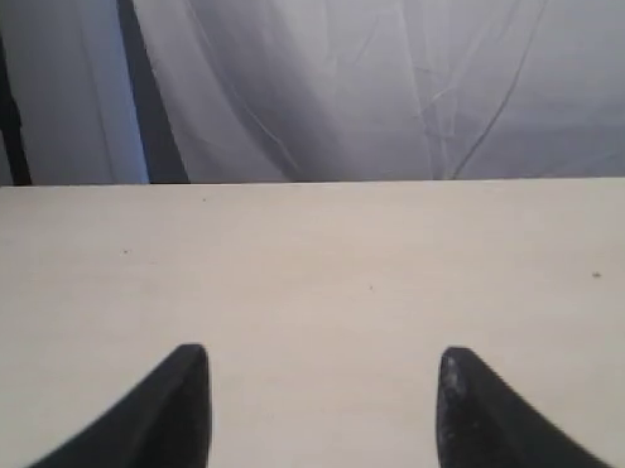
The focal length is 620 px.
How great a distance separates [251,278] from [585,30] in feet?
1.68

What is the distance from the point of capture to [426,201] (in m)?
0.65

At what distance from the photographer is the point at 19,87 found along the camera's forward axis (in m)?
0.81

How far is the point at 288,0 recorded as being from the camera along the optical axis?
2.432 feet

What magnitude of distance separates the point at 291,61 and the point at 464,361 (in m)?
0.72

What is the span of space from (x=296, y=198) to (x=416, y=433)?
0.36m

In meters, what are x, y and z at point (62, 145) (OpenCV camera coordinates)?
(-0.343, -0.122, 0.862)

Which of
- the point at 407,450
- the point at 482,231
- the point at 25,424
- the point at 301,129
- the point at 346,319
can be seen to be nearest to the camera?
the point at 407,450

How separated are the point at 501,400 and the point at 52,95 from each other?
838 millimetres

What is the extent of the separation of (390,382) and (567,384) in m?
0.11

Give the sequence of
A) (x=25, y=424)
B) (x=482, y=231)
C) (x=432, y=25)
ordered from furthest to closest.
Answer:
1. (x=432, y=25)
2. (x=482, y=231)
3. (x=25, y=424)

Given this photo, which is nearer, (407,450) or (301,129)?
(407,450)

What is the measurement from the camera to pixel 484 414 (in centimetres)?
9.1

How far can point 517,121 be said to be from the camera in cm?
80.9

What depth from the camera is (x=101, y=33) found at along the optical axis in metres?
0.78

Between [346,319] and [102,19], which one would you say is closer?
[346,319]

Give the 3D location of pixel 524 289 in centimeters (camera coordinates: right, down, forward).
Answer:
(16.8, 4.4, 49.4)

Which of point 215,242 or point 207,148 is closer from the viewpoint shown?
point 215,242

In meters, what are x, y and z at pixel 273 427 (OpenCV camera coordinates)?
(-0.024, 0.118, 0.382)

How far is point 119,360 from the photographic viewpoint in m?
0.45

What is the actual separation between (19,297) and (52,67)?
38.3cm

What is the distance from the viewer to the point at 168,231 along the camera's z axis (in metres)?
0.63

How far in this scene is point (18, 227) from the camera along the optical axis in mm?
656
